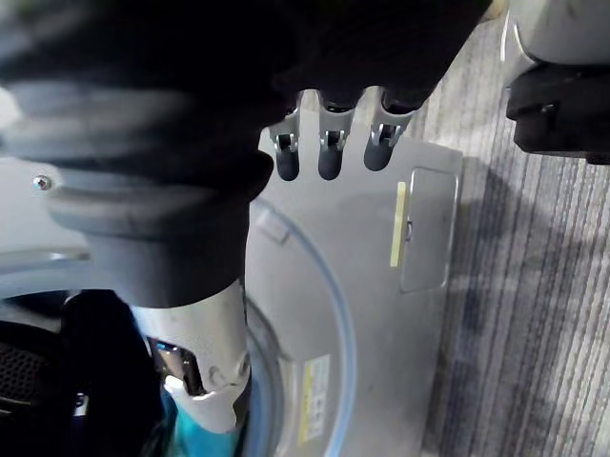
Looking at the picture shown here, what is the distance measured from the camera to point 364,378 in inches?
12.87

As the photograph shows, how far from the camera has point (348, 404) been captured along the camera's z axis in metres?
0.317

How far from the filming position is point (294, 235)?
0.813 ft

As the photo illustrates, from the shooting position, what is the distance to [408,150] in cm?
32.0

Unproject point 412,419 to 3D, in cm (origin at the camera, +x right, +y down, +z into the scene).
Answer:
(16.2, 25.4, 40.4)

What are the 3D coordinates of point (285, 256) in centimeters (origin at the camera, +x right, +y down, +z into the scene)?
(-1.0, 1.5, 24.6)

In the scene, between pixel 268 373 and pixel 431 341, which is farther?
pixel 431 341

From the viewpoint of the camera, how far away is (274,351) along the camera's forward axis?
10.07 inches

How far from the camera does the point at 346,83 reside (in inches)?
2.78

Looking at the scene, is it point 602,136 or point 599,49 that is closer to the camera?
point 599,49

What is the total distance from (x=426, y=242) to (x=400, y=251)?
0.167ft

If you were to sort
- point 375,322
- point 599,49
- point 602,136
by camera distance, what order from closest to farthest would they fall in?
point 599,49, point 602,136, point 375,322

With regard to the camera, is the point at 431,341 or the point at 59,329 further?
the point at 431,341

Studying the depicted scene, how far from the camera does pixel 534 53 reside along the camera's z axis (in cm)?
12.5

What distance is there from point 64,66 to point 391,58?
6.1 centimetres

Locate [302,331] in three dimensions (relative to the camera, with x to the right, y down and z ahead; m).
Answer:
(0.005, 0.087, 0.268)

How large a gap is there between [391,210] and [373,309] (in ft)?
0.365

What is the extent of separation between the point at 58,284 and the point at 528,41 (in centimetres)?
26.8

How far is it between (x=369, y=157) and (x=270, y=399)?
22.7 centimetres

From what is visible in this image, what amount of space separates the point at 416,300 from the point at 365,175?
0.181 metres

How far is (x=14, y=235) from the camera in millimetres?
156

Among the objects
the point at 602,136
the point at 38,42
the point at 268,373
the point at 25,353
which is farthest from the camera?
the point at 268,373

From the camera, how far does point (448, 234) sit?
386 mm
